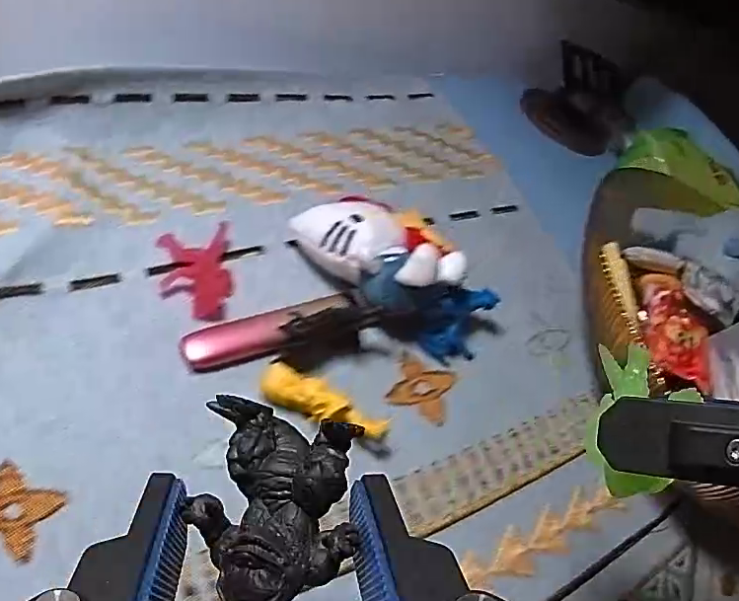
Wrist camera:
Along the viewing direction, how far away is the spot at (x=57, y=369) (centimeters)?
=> Roughly 24.4 cm
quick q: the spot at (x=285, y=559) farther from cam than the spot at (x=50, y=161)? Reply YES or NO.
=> NO
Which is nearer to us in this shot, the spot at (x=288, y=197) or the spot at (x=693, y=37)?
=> The spot at (x=288, y=197)
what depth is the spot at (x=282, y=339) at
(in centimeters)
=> Roughly 28.8 cm
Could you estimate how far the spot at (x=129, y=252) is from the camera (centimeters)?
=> Roughly 29.7 cm
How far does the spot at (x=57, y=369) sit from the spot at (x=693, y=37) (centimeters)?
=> Roughly 77.0 cm
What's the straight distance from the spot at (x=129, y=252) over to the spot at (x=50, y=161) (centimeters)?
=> Roughly 7.2 cm
